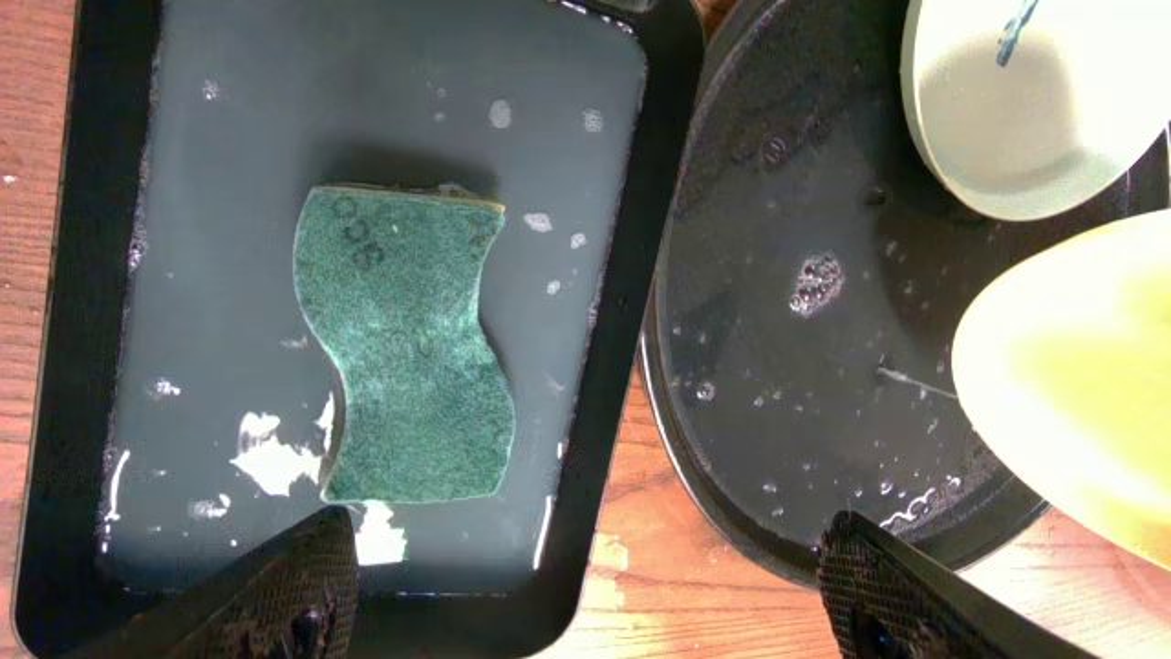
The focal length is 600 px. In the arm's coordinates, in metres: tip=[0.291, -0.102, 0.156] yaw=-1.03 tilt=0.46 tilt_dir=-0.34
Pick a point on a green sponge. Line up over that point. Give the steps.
Green sponge: at (392, 246)
Going straight down, the gripper lands at: (460, 360)
Gap right in the picture ≈ -0.022 m
Gap up in the picture ≈ 0.043 m
Picture right, in the arm's axes = (cos(yaw), sin(yaw)) = (cos(-1.03), sin(-1.03)) = (0.515, -0.857)
Picture up, in the arm's axes = (-sin(yaw), cos(yaw)) = (0.857, 0.515)
Move = gap right · picture right + gap up · picture up = -0.022 · (0.515, -0.857) + 0.043 · (0.857, 0.515) = (0.026, 0.041) m
New position = tip + move = (0.291, -0.102) + (0.026, 0.041) = (0.317, -0.061) m
Distance to move = √(0.026² + 0.041²) = 0.049 m
Lined up before moving (within 0.02 m)? 0.049 ≥ 0.02, so no
